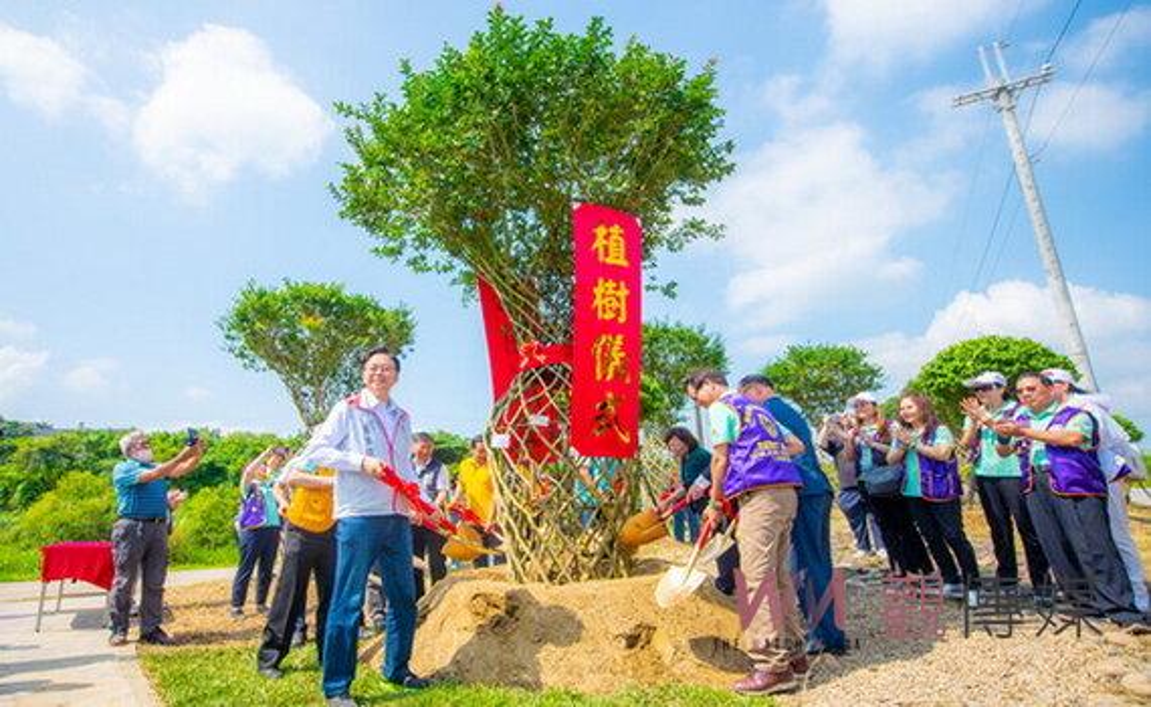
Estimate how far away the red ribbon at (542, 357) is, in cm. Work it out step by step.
Endpoints: (519, 354), (572, 352)
True size ≈ 40.1 cm
Apparent size = √((572 − 519)² + (354 − 352)²) = 53 px
Focal length ≈ 700 px
Distance from the camera = focal length × true size ÷ apparent size = 700 × 40.1 ÷ 53 = 529.6 cm
